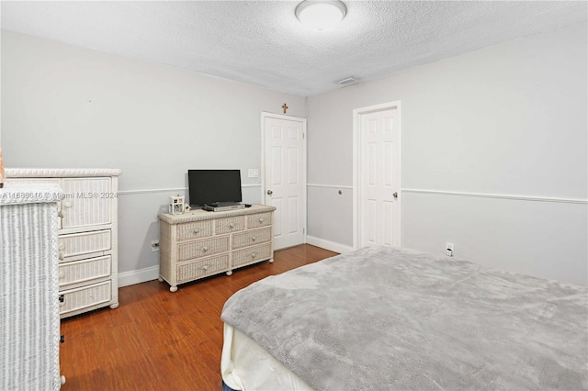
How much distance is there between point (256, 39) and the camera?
2693mm

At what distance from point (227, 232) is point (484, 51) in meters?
3.21

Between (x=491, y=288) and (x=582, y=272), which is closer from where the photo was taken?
(x=491, y=288)

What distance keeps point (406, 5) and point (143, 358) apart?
3.00 metres

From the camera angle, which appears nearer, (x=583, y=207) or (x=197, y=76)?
(x=583, y=207)

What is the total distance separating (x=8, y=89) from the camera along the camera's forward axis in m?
2.56

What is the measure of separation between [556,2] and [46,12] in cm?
366

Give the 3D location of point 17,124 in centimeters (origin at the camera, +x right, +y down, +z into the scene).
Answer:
(-236, -61, 260)

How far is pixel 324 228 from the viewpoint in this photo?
4684 mm

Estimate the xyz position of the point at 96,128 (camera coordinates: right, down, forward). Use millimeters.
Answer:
(-1937, -661, 2971)

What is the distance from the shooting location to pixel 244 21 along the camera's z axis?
237 cm

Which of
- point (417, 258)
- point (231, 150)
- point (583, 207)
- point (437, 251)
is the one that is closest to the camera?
point (417, 258)

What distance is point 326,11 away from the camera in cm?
215

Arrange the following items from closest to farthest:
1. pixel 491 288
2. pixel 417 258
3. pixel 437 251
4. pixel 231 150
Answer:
pixel 491 288, pixel 417 258, pixel 437 251, pixel 231 150

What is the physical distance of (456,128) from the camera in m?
3.16

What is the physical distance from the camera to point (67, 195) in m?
2.40

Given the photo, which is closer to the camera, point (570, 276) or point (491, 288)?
point (491, 288)

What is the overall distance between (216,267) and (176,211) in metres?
0.76

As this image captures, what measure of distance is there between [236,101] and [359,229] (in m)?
2.41

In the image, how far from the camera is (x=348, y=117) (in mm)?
4207

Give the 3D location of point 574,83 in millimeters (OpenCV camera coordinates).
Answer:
(2272, -911, 2457)

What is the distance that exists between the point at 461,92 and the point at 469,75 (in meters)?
0.16

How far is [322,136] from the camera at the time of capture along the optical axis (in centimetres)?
461
